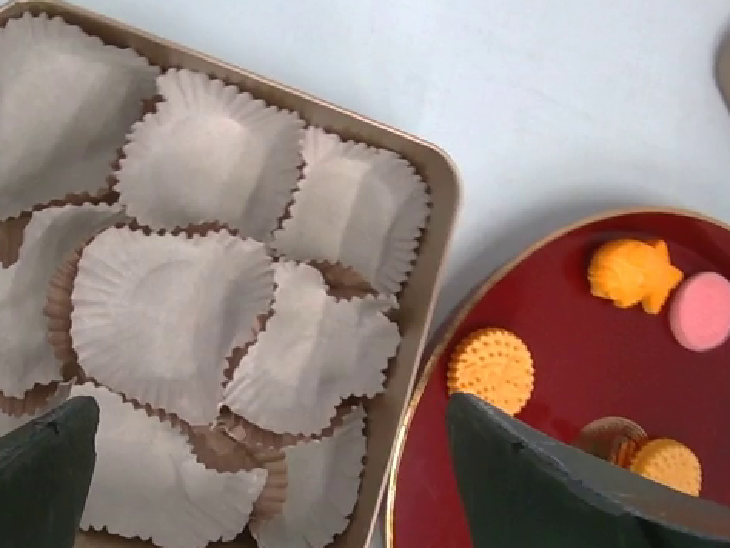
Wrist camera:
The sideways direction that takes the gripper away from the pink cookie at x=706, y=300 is left.
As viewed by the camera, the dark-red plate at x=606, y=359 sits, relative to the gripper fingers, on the right.
